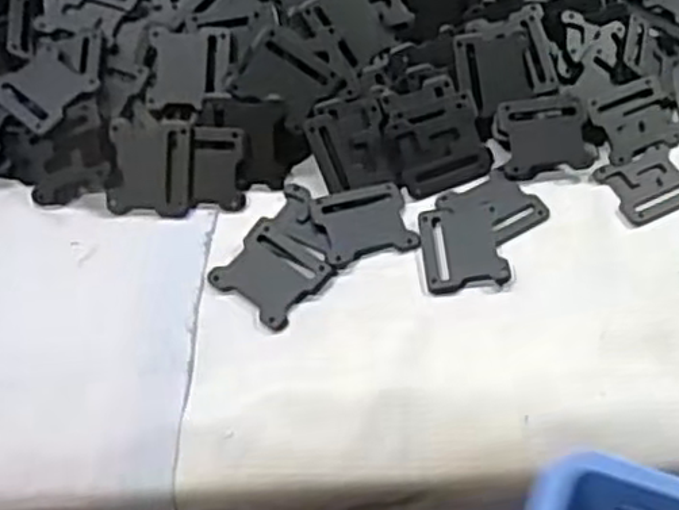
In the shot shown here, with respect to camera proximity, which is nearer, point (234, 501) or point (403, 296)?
point (234, 501)

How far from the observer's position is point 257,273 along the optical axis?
1.457 feet

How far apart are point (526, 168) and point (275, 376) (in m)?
0.179

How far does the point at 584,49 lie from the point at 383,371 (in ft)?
0.763

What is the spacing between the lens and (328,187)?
470mm

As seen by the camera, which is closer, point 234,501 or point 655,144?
point 234,501

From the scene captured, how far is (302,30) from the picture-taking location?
48.5 centimetres

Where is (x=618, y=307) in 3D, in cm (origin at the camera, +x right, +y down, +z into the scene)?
(14.3, 2.7, 41.9)

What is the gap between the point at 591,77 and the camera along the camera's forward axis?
48.1cm

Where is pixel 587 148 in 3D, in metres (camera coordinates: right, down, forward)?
(0.142, -0.061, 0.470)

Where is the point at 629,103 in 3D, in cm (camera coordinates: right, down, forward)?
(17.0, -8.9, 47.7)

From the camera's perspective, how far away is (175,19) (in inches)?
19.71

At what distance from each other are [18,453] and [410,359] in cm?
18.0

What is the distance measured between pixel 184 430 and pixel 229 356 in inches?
1.60

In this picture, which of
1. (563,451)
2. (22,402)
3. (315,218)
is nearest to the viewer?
(563,451)

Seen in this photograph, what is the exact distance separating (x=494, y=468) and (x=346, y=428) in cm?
7.0

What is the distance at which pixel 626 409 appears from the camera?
0.386 meters

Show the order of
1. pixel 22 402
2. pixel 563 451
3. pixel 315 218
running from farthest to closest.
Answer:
1. pixel 315 218
2. pixel 22 402
3. pixel 563 451

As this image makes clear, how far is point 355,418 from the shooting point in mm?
398

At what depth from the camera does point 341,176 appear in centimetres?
47.0

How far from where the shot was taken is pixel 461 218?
1.484 ft

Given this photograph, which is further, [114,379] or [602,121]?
[602,121]

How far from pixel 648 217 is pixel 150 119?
0.277 metres
